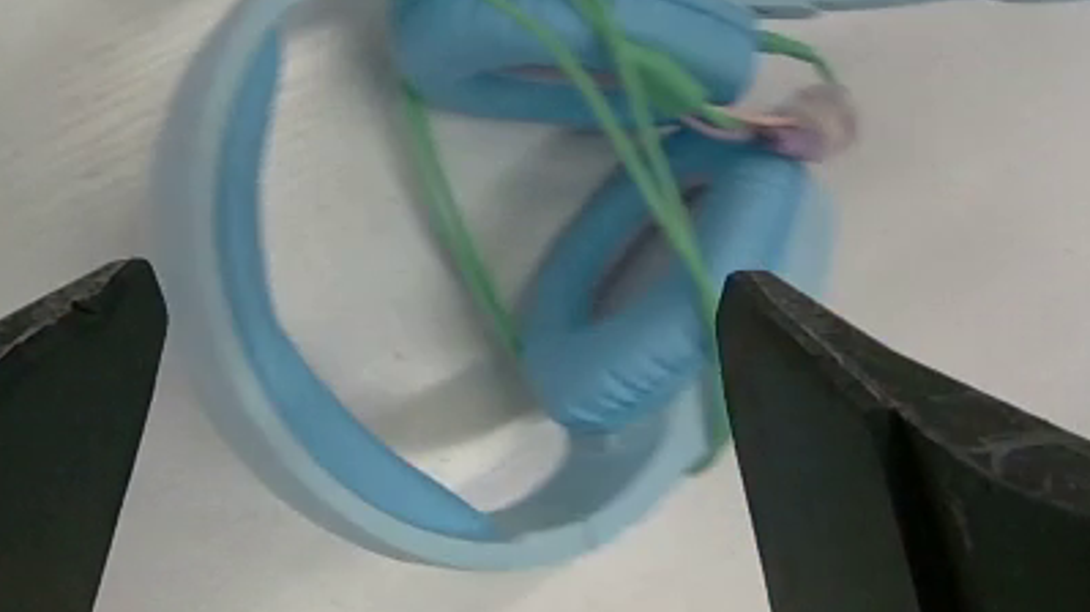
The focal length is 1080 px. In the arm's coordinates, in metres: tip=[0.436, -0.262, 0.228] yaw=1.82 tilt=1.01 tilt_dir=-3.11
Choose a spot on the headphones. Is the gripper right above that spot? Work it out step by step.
Headphones: at (654, 9)
Going straight down, the gripper lands at: (251, 278)
Offset right in the image ~ 0.095 m
Offset up in the image ~ 0.075 m
Image right, in the arm's axes = (cos(yaw), sin(yaw)) = (cos(1.82), sin(1.82)) = (-0.247, 0.969)
Image up, in the arm's axes = (-sin(yaw), cos(yaw)) = (-0.969, -0.247)
Move = offset right * image right + offset up * image up = 0.095 * (-0.247, 0.969) + 0.075 * (-0.969, -0.247) = (-0.096, 0.074) m
Goal = tip + move = (0.436, -0.262) + (-0.096, 0.074) = (0.340, -0.188) m
Distance to move = sqrt((-0.096)**2 + 0.074**2) = 0.121 m
Lined up (within 0.02 m)? 0.121 >= 0.02, so no
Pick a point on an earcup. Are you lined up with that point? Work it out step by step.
Earcup: at (460, 50)
Going straight down, the gripper lands at: (251, 278)
Offset right in the image ~ 0.047 m
Offset up in the image ~ 0.064 m
Image right, in the arm's axes = (cos(yaw), sin(yaw)) = (cos(1.82), sin(1.82)) = (-0.247, 0.969)
Image up, in the arm's axes = (-sin(yaw), cos(yaw)) = (-0.969, -0.247)
Move = offset right * image right + offset up * image up = 0.047 * (-0.247, 0.969) + 0.064 * (-0.969, -0.247) = (-0.074, 0.030) m
Goal = tip + move = (0.436, -0.262) + (-0.074, 0.030) = (0.362, -0.232) m
Distance to move = sqrt((-0.074)**2 + 0.030**2) = 0.080 m
Lined up (within 0.02 m)? 0.080 >= 0.02, so no
